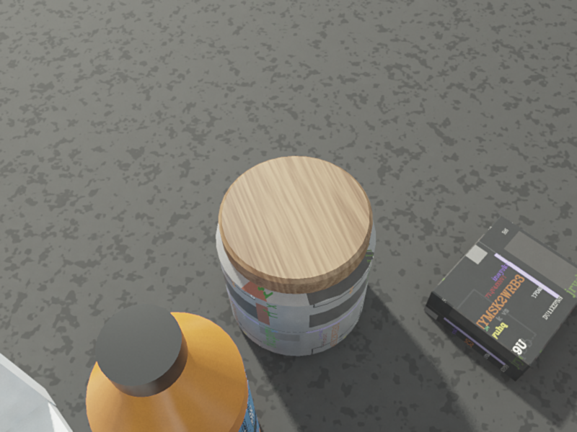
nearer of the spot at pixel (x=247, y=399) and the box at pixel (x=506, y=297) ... the spot at pixel (x=247, y=399)
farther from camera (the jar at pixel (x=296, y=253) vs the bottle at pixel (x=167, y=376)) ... the jar
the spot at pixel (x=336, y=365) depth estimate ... 34.9 cm
